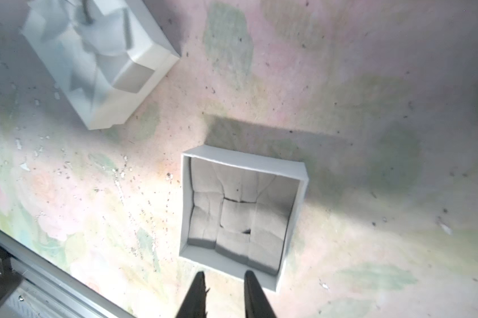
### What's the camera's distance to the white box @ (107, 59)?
4.2 inches.

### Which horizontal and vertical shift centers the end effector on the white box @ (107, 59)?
Left: 2.5 inches / up: 3.6 inches.

